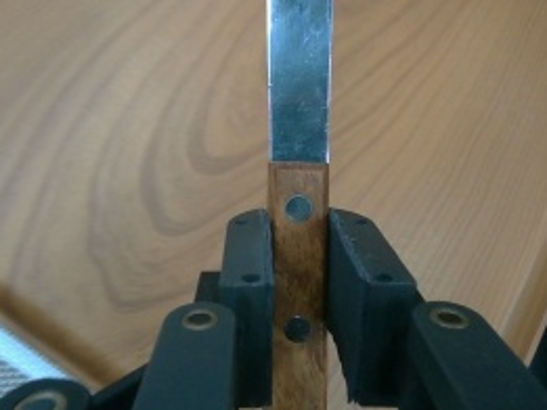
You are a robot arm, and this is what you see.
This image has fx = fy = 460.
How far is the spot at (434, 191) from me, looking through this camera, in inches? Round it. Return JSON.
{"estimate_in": 8}
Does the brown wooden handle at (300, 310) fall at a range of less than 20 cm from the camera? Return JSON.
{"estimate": true}
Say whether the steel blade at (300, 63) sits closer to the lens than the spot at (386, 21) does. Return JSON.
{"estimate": true}
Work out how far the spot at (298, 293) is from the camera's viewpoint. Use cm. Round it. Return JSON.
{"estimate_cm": 9}
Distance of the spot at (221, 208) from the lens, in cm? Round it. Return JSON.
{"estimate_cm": 17}
